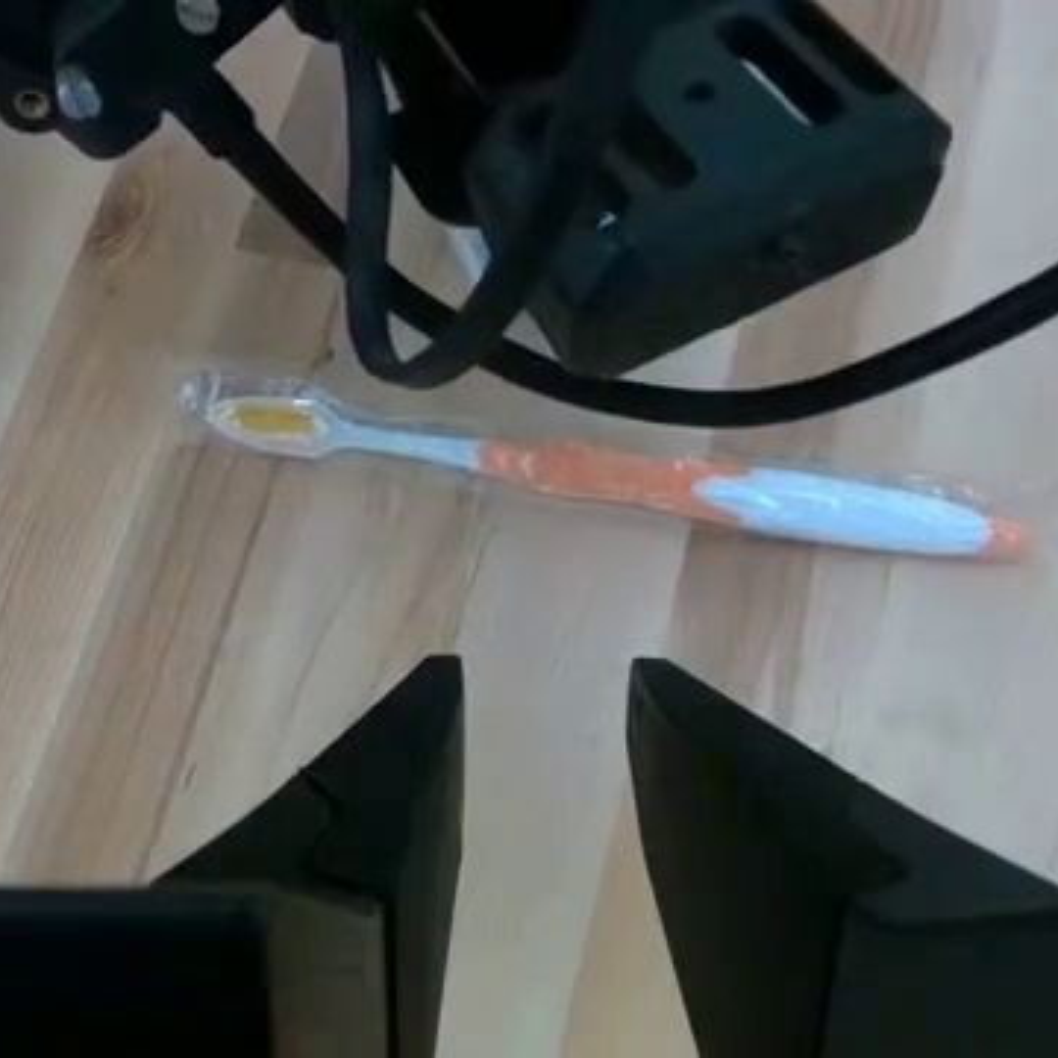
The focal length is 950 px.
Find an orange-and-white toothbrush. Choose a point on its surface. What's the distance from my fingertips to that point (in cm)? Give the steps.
Where the fingertips would meet: pixel (550, 696), depth ≈ 10.9 cm
Orange-and-white toothbrush: pixel (283, 415), depth ≈ 23.6 cm
Ahead = object depth − fingertip depth = 23.6 − 10.9 = 12.7 cm
Right of the fingertips ≈ -5.4 cm
Down from the fingertips ≈ -4.8 cm
Straight-line distance = √(ahead² + right² + down²) = √(12.7² + (-5.4)² + (-4.8)²) = 14.6 cm
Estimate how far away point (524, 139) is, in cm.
13.2
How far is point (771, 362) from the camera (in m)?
0.221
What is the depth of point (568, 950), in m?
0.196
